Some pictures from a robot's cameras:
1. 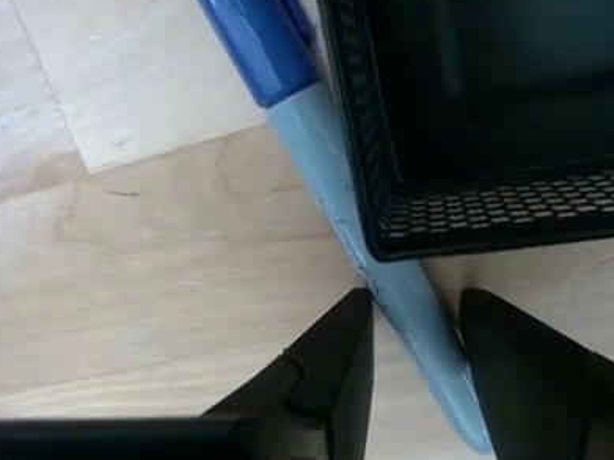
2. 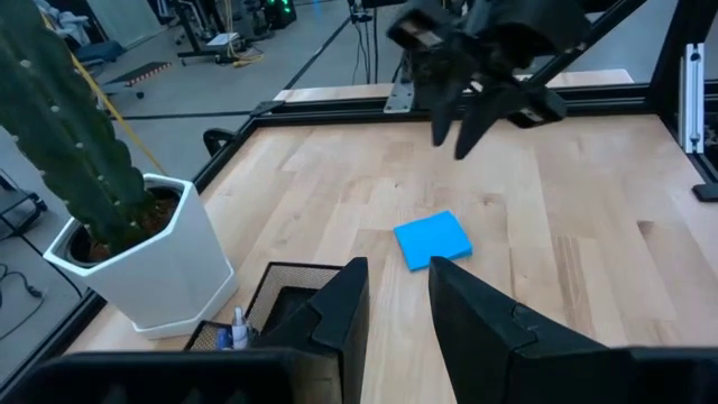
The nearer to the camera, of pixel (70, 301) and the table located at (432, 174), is the table located at (432, 174).
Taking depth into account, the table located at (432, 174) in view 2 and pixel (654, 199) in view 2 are 28.0 cm apart.
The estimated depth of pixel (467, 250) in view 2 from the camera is 42.1 cm.
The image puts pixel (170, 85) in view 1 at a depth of 10.5 cm.
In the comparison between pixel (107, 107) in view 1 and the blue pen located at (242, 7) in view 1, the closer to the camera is the blue pen located at (242, 7) in view 1.
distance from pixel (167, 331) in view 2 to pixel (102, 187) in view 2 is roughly 17.9 cm
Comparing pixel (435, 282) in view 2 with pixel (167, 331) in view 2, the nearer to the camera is pixel (435, 282) in view 2.
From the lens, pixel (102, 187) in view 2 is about 31.1 cm away.
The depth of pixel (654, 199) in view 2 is 44.3 cm.
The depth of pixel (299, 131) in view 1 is 9.5 cm.
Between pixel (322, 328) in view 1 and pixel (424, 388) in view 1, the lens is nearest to pixel (322, 328) in view 1.
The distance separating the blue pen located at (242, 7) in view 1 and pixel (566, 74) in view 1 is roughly 5.9 cm.
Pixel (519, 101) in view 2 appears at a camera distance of 33.0 cm.
